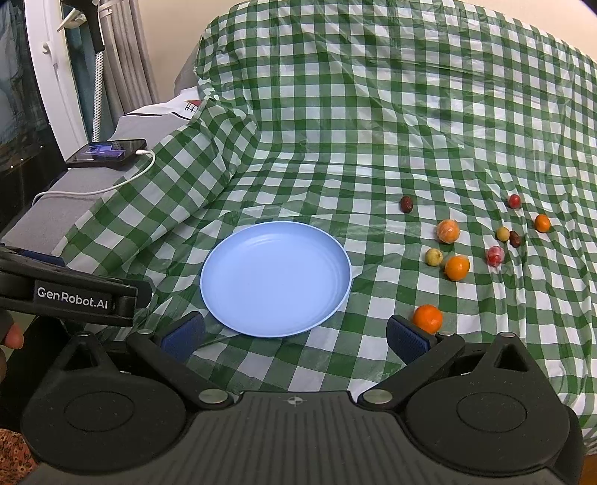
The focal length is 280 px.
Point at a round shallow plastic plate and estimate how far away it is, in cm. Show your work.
Location: (275, 278)
Edge pixels: (199, 286), (351, 272)
Apparent size = √((351 − 199)² + (286 − 272)²) = 153 px
Real size ≈ 19.9 cm
Depth = focal length × real size ÷ apparent size = 280 × 19.9 ÷ 153 = 36.4 cm
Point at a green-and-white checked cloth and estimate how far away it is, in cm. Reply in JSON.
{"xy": [373, 123], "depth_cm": 59.0}
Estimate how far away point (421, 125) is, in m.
0.56
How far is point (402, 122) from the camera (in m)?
0.57
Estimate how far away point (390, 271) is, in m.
0.38
